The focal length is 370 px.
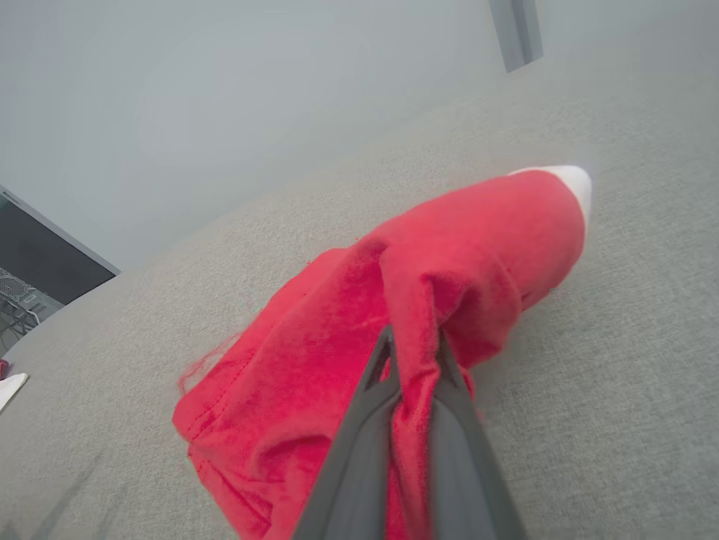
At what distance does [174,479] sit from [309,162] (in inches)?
24.13

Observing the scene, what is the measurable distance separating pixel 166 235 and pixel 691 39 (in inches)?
35.99

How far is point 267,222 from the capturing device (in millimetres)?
384

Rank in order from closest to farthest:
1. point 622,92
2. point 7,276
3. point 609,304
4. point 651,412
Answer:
point 651,412 < point 609,304 < point 622,92 < point 7,276

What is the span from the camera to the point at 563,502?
114 millimetres

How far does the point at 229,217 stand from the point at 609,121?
0.390 m

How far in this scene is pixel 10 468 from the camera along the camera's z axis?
31.8 centimetres

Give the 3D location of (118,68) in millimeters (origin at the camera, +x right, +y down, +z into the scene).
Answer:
(-379, -318, 650)

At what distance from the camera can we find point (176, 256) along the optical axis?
0.450 m

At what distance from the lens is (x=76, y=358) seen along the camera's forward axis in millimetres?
391

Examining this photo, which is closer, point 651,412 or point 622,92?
point 651,412

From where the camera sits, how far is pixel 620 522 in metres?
0.103

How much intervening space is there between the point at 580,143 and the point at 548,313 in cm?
13.3

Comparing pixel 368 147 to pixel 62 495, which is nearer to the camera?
pixel 62 495

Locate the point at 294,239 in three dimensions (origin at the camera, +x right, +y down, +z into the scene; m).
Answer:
(-0.054, -0.025, 0.324)

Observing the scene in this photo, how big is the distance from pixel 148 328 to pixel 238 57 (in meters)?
0.475

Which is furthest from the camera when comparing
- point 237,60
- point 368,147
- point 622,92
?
point 237,60

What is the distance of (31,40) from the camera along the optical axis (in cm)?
62.6

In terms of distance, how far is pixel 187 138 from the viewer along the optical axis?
723 millimetres

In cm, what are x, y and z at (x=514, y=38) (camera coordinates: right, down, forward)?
(24.4, -36.3, 57.9)

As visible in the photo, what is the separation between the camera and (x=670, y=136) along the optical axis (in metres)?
0.193

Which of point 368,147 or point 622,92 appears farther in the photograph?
point 368,147

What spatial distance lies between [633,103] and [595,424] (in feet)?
0.712
